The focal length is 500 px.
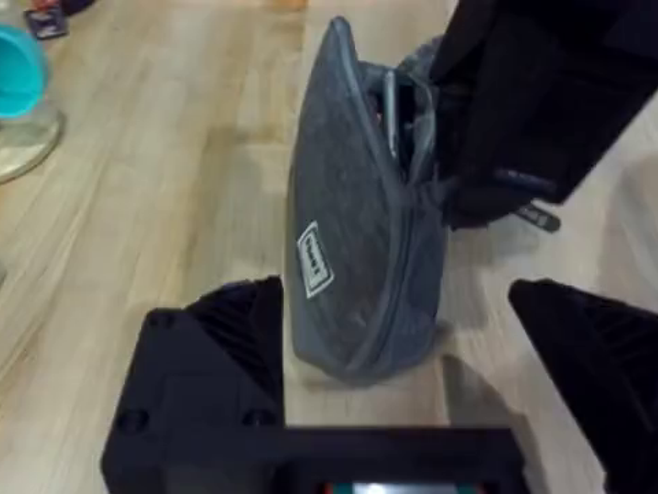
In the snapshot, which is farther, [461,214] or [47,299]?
[47,299]

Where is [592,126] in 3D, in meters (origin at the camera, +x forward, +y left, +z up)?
(0.160, -0.080, 0.037)

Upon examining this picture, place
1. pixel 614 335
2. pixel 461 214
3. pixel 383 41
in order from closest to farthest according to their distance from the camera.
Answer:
pixel 614 335 < pixel 461 214 < pixel 383 41

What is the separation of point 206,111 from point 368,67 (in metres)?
0.131

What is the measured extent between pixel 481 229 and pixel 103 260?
0.250 meters

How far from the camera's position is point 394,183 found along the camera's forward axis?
232 mm

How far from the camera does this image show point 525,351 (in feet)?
0.972

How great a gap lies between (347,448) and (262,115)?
344mm

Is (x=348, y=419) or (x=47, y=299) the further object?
(x=47, y=299)

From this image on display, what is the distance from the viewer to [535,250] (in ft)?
1.110

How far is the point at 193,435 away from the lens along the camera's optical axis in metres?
0.096

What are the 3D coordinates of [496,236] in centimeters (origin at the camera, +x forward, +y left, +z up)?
(34.3, -11.1, 0.7)

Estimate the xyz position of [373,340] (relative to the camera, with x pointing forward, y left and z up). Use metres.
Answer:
(0.232, -0.020, -0.043)

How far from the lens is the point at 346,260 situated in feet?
0.806

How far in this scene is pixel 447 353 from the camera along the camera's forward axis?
0.957ft

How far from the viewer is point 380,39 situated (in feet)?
1.528

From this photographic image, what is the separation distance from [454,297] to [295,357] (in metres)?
0.105

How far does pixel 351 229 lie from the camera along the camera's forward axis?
245 mm

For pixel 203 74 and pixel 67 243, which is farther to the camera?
pixel 203 74

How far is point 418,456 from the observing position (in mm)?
87

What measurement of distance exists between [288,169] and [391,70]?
0.104 meters

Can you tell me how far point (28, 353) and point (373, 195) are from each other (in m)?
0.213

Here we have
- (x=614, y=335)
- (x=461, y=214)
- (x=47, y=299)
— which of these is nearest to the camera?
(x=614, y=335)
